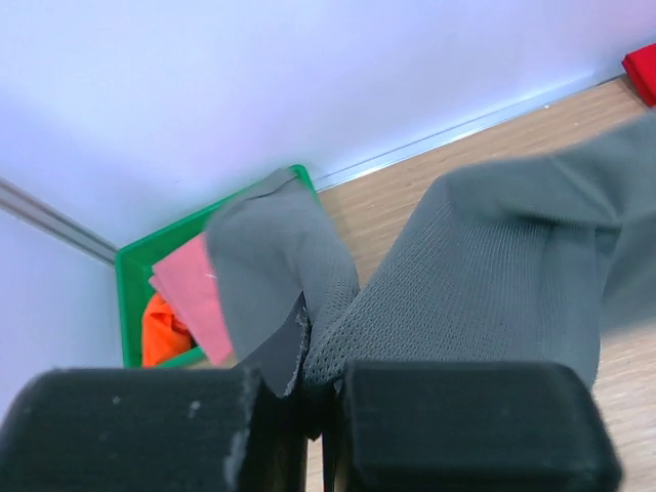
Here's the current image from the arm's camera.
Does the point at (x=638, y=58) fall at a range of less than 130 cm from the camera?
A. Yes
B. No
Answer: A
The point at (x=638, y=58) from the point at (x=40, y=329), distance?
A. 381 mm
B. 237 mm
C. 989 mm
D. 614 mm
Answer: C
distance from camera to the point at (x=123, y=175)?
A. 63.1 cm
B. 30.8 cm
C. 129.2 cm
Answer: A
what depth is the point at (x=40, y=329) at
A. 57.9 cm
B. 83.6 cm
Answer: A
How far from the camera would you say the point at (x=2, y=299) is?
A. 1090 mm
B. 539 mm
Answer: B
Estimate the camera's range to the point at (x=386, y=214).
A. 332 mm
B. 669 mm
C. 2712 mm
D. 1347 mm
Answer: B
